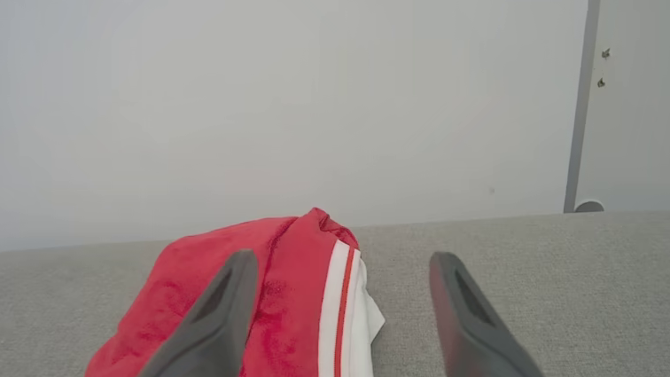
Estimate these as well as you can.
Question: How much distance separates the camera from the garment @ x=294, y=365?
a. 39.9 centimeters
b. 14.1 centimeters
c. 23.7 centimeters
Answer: c

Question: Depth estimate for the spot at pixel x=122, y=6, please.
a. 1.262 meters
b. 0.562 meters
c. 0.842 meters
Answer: b

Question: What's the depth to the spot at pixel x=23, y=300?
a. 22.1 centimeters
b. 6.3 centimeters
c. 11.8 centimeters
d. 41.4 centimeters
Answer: d

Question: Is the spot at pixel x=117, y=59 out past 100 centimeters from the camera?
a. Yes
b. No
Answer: b

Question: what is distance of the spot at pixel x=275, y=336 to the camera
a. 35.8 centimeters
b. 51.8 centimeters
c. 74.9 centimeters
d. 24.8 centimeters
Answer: d

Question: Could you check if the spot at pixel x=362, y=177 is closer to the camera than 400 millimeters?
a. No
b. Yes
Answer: a

